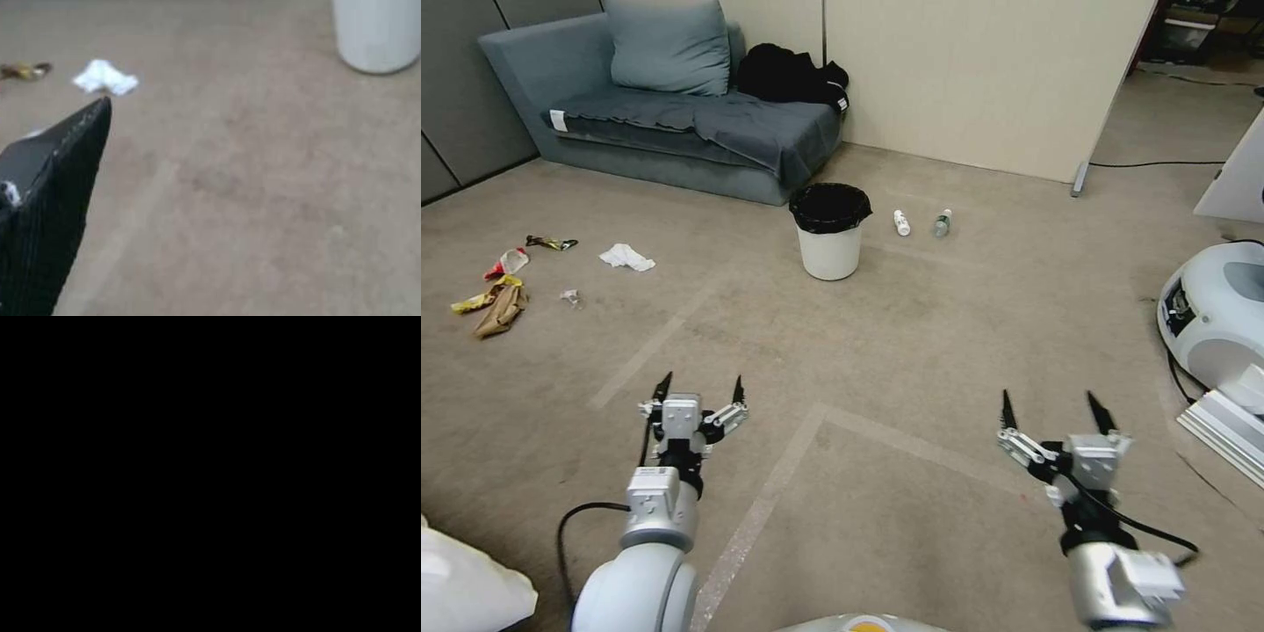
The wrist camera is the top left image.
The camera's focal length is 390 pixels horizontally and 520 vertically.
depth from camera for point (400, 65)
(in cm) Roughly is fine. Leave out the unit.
85
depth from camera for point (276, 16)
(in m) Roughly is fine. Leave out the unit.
1.16
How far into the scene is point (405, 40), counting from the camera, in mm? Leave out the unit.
819
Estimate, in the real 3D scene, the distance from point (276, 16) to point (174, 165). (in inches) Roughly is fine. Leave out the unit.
21
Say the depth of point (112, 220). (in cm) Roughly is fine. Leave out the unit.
78
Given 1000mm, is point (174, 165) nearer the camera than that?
yes
